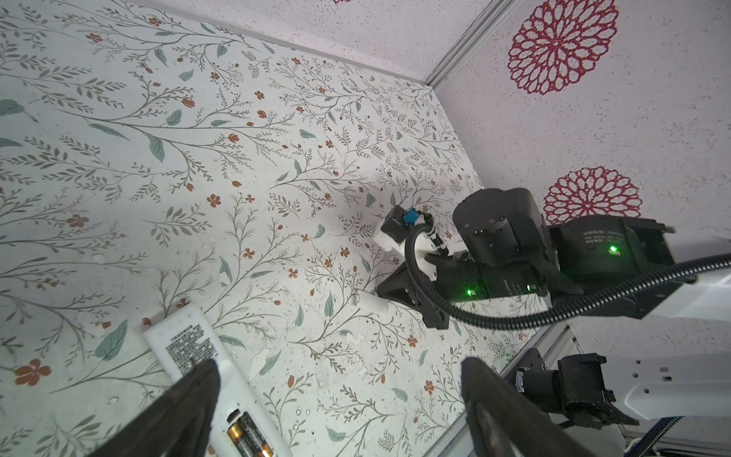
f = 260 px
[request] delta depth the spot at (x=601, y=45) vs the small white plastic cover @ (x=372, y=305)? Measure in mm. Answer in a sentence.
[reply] The spot at (x=601, y=45) is farther from the camera than the small white plastic cover @ (x=372, y=305) by 169 mm.
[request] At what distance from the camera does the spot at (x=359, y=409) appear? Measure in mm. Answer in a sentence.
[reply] Measured from the camera, the spot at (x=359, y=409) is 323 mm away.
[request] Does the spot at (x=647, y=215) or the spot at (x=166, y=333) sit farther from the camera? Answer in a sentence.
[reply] Of the two, the spot at (x=647, y=215) and the spot at (x=166, y=333), the farther is the spot at (x=647, y=215).
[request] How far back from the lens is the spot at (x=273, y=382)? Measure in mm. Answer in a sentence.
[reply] From the viewpoint of this photo, the spot at (x=273, y=382) is 287 mm away.
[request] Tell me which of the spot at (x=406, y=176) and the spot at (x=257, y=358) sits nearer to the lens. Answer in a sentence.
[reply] The spot at (x=406, y=176) and the spot at (x=257, y=358) differ in depth, and the closer of them is the spot at (x=257, y=358).
